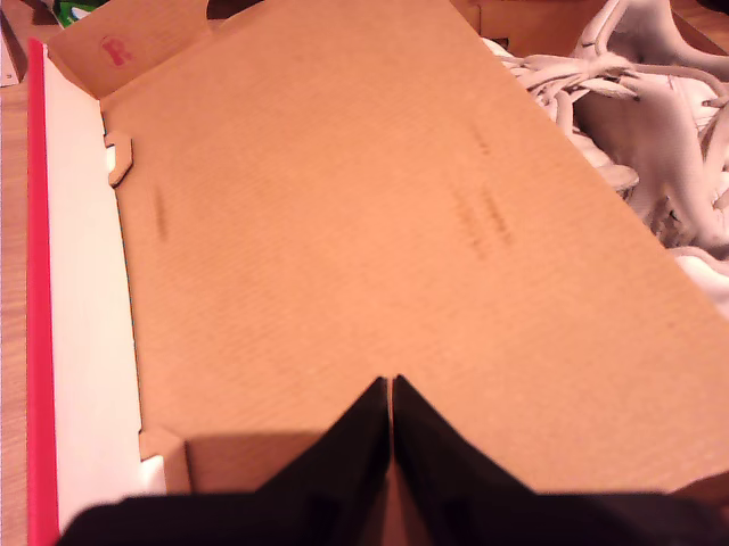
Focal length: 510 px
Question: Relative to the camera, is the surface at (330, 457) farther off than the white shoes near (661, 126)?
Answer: Nope.

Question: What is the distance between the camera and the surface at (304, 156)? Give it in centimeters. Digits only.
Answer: 24.3

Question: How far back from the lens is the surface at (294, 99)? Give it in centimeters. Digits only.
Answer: 26.3

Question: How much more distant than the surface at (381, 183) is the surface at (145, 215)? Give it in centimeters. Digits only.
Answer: 4.4

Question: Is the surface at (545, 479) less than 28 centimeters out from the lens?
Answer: Yep.

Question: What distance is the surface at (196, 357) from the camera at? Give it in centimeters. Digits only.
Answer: 21.2

